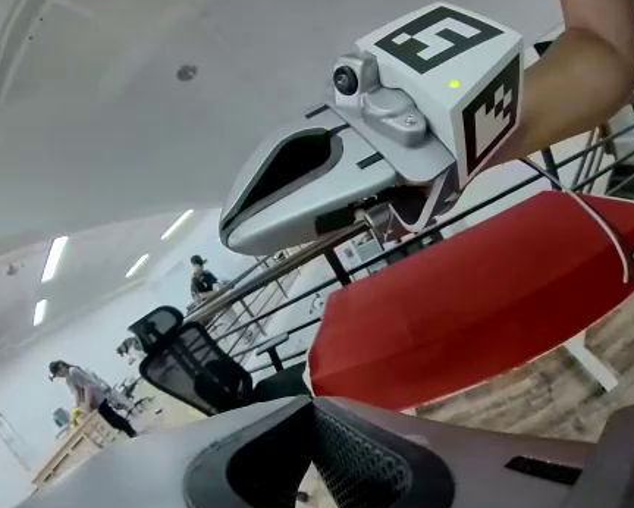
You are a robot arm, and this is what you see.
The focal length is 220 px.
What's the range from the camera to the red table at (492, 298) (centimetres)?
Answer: 56.0
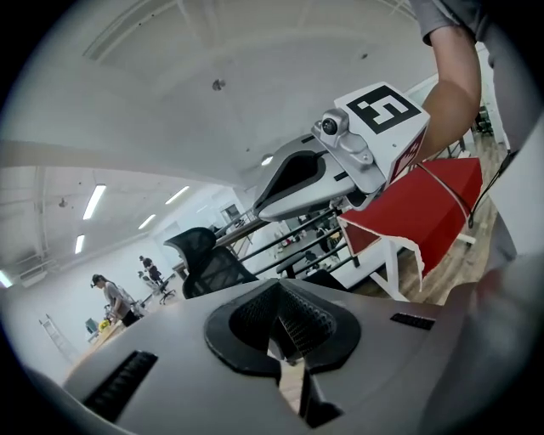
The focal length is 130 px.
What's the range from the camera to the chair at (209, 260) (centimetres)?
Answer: 71.4
